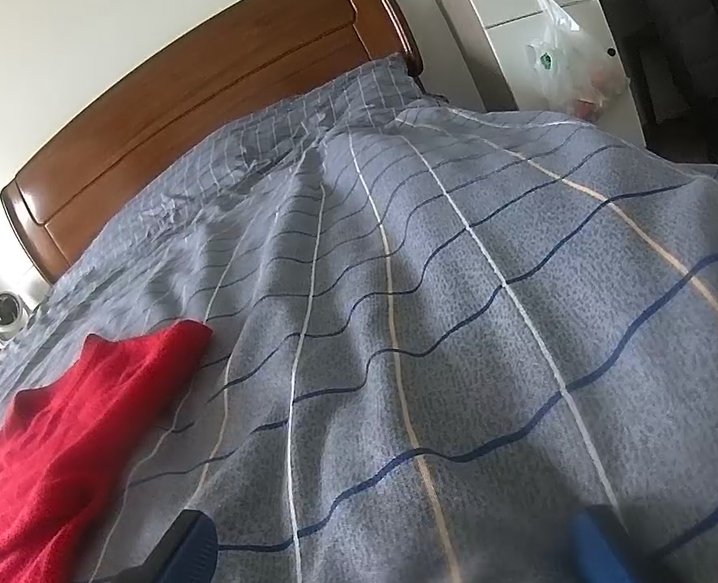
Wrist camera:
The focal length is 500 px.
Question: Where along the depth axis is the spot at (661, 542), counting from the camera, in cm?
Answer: 8.7 cm or so.

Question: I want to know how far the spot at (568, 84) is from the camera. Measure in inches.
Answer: Maybe 56.3 in.

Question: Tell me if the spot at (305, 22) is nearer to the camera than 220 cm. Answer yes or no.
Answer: yes

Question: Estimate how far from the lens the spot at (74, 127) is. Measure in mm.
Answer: The depth is 1883 mm.

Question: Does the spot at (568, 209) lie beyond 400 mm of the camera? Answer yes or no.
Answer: no

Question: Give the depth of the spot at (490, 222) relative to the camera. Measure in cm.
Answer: About 23.2 cm from the camera.

